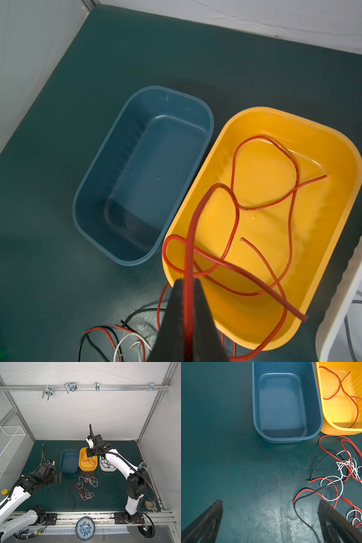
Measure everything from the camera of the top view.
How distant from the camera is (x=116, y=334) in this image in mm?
319

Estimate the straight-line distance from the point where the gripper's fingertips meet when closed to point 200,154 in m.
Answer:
0.20

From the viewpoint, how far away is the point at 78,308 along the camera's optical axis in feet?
1.15

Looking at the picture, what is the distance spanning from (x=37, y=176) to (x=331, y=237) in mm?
541

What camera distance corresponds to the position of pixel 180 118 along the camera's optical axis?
36.1 cm

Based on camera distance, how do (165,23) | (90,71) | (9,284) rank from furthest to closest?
(90,71) → (165,23) → (9,284)

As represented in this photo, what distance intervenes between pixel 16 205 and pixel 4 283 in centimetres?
14.7

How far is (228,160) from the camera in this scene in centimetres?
31.4

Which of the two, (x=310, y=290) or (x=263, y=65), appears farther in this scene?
(x=263, y=65)

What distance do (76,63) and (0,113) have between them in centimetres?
22.2

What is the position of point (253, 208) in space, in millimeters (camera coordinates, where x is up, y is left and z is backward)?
(-37, -105, -290)

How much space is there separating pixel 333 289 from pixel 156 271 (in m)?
0.24

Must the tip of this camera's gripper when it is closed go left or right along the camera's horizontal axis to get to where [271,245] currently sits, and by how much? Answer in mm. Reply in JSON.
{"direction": "right", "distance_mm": 121}

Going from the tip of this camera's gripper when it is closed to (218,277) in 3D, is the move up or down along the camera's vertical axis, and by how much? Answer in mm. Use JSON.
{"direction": "down", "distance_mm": 78}

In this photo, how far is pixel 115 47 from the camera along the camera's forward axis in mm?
487

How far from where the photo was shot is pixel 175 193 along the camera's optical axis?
338mm

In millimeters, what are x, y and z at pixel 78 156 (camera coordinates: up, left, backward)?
(49, 215, -436)

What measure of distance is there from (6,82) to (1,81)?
0.01 meters

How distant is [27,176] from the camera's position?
472 millimetres

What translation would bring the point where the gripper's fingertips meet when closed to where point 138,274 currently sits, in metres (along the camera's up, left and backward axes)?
(-0.092, 0.069, -0.234)

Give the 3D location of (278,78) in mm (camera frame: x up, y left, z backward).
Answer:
(163, -164, -333)

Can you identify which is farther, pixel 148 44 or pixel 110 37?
pixel 110 37

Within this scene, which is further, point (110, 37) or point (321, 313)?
point (110, 37)

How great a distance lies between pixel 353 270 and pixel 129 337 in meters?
0.30

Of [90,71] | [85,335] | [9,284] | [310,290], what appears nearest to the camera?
[310,290]

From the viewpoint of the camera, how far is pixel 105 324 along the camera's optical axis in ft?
1.08

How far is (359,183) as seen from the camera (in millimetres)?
206
